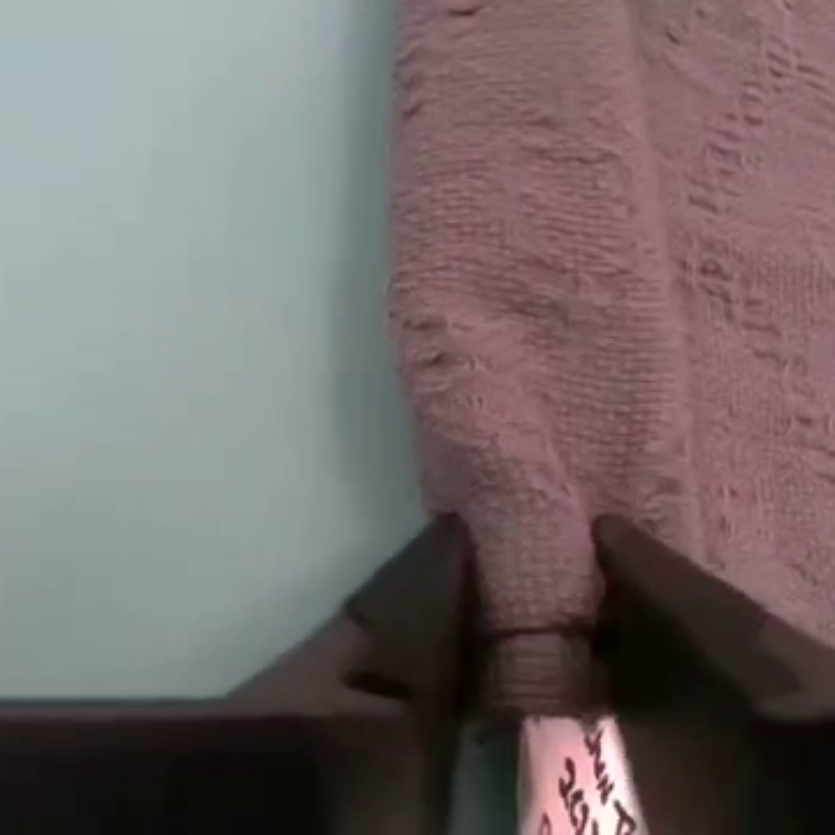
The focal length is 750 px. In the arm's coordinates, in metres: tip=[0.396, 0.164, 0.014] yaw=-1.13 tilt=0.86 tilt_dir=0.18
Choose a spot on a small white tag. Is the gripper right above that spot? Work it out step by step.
Small white tag: pixel (578, 799)
Spot straight below the gripper: (522, 548)
Offset right in the image ≈ 0.004 m
Offset up in the image ≈ -0.033 m
Image right, in the arm's axes = (cos(yaw), sin(yaw)) = (cos(-1.13), sin(-1.13)) = (0.427, -0.904)
Image up, in the arm's axes = (-sin(yaw), cos(yaw)) = (0.904, 0.427)
Move = offset right × image right + offset up × image up = 0.004 × (0.427, -0.904) + (-0.033) × (0.904, 0.427) = (-0.028, -0.018) m
New position = tip + move = (0.396, 0.164) + (-0.028, -0.018) = (0.368, 0.146) m
Length of the move = √((-0.028)² + (-0.018)²) = 0.033 m
Lined up (within 0.02 m)? 0.033 ≥ 0.02, so no
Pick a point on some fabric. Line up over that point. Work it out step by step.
Fabric: pixel (789, 281)
Spot straight below the gripper: (522, 548)
Offset right in the image ≈ 0.057 m
Offset up in the image ≈ 0.057 m
Image right, in the arm's axes = (cos(yaw), sin(yaw)) = (cos(-1.13), sin(-1.13)) = (0.427, -0.904)
Image up, in the arm's axes = (-sin(yaw), cos(yaw)) = (0.904, 0.427)
Move = offset right × image right + offset up × image up = 0.057 × (0.427, -0.904) + 0.057 × (0.904, 0.427) = (0.076, -0.027) m
New position = tip + move = (0.396, 0.164) + (0.076, -0.027) = (0.472, 0.137) m
Length of the move = √(0.076² + (-0.027)²) = 0.081 m
Lined up before moving (within 0.02 m)? 0.081 ≥ 0.02, so no
